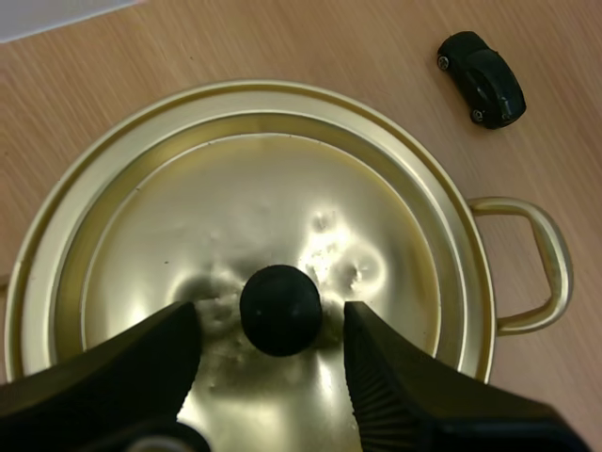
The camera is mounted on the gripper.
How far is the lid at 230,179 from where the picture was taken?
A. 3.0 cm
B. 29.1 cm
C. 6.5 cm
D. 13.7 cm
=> D
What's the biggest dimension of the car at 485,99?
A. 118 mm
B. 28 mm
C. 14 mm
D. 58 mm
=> D
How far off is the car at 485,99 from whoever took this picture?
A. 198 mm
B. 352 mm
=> A
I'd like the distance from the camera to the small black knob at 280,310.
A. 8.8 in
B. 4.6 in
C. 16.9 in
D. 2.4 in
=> B
